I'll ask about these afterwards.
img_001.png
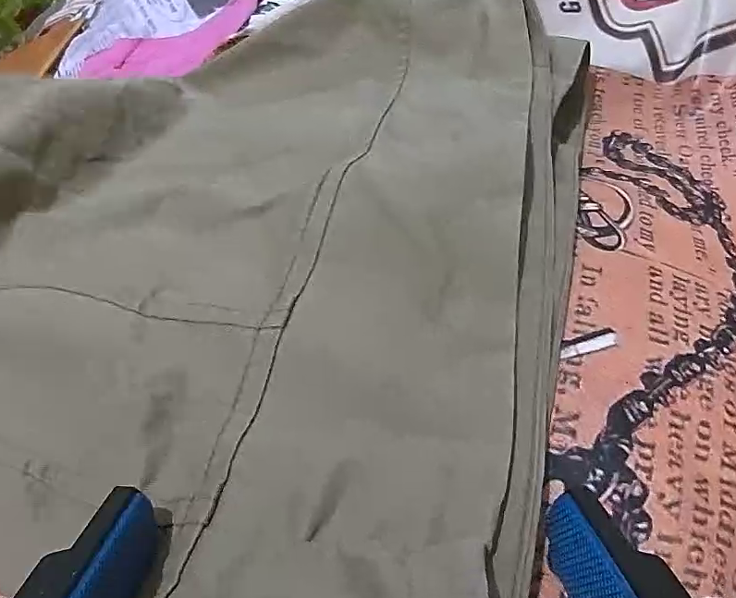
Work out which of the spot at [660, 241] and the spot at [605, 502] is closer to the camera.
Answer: spot at [605, 502]
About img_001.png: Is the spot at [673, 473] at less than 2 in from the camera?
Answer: Nope.
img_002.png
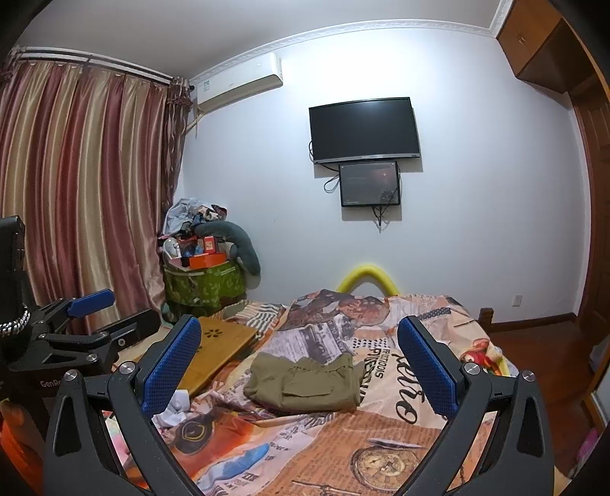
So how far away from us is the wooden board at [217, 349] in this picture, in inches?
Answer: 31.7
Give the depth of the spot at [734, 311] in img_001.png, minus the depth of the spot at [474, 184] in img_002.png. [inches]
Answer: -42.5
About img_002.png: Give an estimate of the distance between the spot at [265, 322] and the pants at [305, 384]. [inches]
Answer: 24.7
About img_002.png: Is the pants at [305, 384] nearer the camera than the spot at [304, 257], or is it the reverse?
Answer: pants at [305, 384]
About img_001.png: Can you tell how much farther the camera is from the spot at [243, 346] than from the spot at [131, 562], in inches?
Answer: 1.9
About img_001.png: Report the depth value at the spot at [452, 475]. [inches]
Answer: 4.5
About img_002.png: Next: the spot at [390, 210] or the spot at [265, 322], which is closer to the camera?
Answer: spot at [265, 322]
